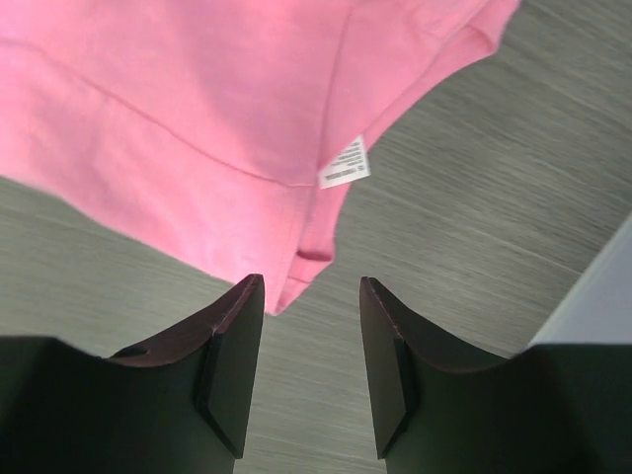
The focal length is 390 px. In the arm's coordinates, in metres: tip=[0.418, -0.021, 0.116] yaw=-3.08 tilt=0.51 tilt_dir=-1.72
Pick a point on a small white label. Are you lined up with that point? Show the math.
Small white label: at (350, 167)
Spot straight below the gripper: (294, 207)
Error right in the image ~ 0.035 m
Error up in the image ~ 0.025 m
Image right, in the arm's axes = (cos(yaw), sin(yaw)) = (cos(-3.08), sin(-3.08)) = (-0.998, -0.062)
Image up, in the arm's axes = (-sin(yaw), cos(yaw)) = (0.062, -0.998)
Move = error right * image right + error up * image up = 0.035 * (-0.998, -0.062) + 0.025 * (0.062, -0.998) = (-0.033, -0.027) m
Goal = tip + move = (0.418, -0.021) + (-0.033, -0.027) = (0.385, -0.048) m
Length of the move = sqrt((-0.033)**2 + (-0.027)**2) = 0.043 m
Lined up (within 0.02 m)? 0.043 >= 0.02, so no
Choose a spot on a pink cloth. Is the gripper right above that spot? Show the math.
Pink cloth: at (185, 120)
Spot straight below the gripper: (294, 207)
Error right in the image ~ -0.060 m
Error up in the image ~ 0.052 m
Image right, in the arm's axes = (cos(yaw), sin(yaw)) = (cos(-3.08), sin(-3.08)) = (-0.998, -0.062)
Image up, in the arm's axes = (-sin(yaw), cos(yaw)) = (0.062, -0.998)
Move = error right * image right + error up * image up = -0.060 * (-0.998, -0.062) + 0.052 * (0.062, -0.998) = (0.063, -0.048) m
Goal = tip + move = (0.418, -0.021) + (0.063, -0.048) = (0.481, -0.069) m
Length of the move = sqrt(0.063**2 + (-0.048)**2) = 0.079 m
Lined up (within 0.02 m)? 0.079 >= 0.02, so no
